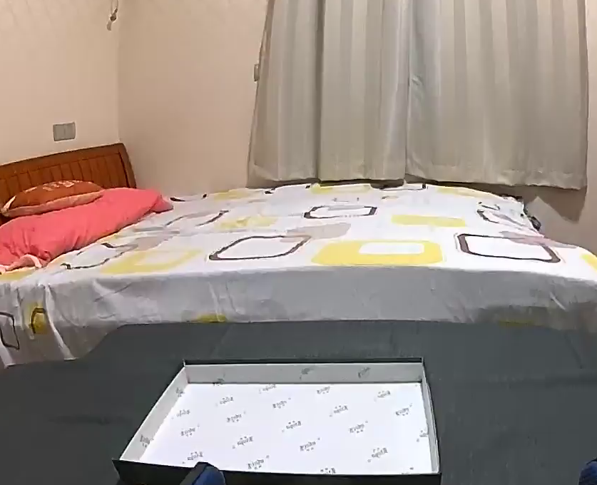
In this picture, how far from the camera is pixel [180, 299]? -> 0.897 metres
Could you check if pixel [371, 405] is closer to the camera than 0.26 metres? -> no
